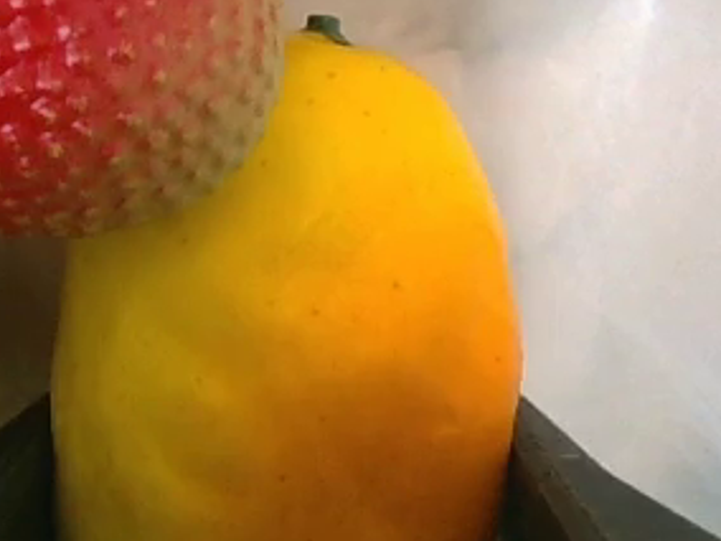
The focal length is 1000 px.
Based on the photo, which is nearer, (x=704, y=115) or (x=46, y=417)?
(x=46, y=417)

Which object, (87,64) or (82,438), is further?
(82,438)

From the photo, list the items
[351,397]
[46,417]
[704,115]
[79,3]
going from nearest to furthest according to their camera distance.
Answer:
[79,3], [351,397], [46,417], [704,115]

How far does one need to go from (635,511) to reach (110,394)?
56 mm

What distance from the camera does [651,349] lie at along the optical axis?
0.598 ft

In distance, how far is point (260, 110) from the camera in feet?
0.30

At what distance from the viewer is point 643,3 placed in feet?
0.52

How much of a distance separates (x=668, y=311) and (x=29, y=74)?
135 millimetres

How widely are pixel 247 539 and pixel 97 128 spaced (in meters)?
0.05

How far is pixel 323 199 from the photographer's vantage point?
10.3cm

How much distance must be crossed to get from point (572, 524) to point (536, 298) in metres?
0.07

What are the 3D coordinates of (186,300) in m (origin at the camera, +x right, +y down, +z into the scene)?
(-0.018, 0.003, 0.102)

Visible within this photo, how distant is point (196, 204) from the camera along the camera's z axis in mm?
101

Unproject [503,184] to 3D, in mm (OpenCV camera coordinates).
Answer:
(23, -14, 160)

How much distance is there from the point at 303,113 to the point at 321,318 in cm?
2.1

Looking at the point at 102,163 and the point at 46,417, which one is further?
the point at 46,417

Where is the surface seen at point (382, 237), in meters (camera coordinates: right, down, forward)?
(0.002, -0.003, 0.105)

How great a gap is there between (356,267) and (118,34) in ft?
0.12

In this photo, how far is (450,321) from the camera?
4.29 inches

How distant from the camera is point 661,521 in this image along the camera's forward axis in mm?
97

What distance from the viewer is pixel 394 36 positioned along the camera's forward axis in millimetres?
146

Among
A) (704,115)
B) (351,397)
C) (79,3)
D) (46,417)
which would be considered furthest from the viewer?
(704,115)

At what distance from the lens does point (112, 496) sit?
109 millimetres
